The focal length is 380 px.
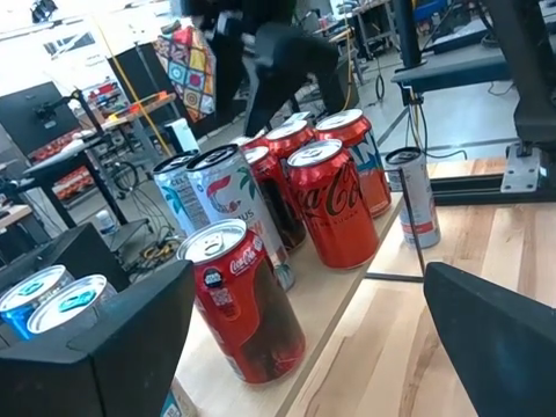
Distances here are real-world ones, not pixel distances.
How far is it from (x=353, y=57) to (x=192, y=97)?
241.2 centimetres

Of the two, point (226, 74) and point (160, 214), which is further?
point (160, 214)

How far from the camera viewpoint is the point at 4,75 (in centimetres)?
433.4

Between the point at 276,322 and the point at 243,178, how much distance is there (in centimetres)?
13.2

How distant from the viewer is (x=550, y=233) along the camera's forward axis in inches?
20.85

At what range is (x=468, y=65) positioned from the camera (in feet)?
3.031

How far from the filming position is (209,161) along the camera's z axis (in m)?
0.351

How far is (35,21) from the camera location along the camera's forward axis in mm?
4584

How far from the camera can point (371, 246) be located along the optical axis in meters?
0.394

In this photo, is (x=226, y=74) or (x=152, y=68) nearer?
(x=226, y=74)

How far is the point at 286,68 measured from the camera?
0.285 meters

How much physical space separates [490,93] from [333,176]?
376.5 cm

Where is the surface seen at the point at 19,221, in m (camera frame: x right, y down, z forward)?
(-1.729, 0.089, 2.476)

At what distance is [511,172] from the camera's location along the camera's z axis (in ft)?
2.157

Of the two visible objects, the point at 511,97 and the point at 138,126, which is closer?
the point at 511,97

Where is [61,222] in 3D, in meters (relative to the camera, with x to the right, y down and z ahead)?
(-1.842, 0.124, 3.171)

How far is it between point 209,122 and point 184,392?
5.681 metres

